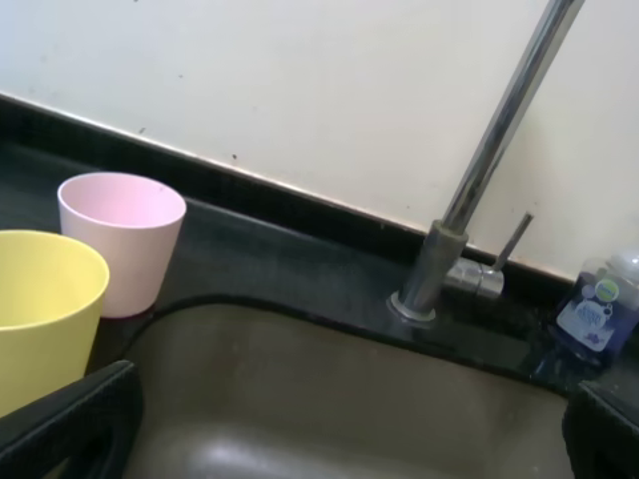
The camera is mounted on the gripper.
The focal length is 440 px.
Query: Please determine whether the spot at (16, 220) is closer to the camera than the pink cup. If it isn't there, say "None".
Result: No
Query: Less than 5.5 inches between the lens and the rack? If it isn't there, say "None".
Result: None
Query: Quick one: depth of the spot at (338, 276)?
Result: About 17.3 inches
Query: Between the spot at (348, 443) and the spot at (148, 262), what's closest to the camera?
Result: The spot at (148, 262)
